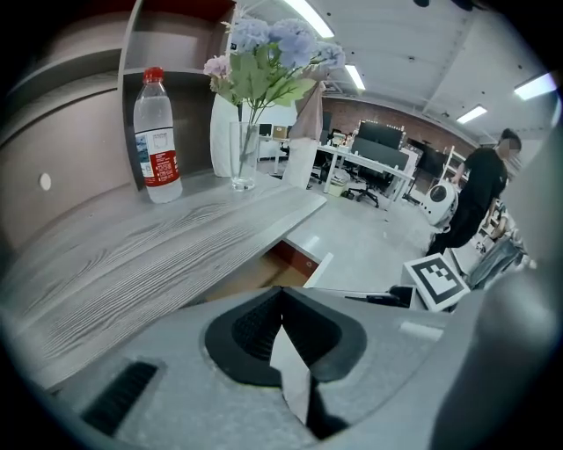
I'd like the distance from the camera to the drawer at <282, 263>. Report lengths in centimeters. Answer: About 30 centimeters from the camera.
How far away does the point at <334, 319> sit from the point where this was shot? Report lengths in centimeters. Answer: Around 6 centimeters.
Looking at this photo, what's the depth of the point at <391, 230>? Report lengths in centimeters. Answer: 158 centimeters, roughly.
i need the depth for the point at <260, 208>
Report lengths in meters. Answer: Around 0.22 meters.
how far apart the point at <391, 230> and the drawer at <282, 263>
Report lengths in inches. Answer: Approximately 79 inches.
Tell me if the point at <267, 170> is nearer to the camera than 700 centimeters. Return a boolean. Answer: true
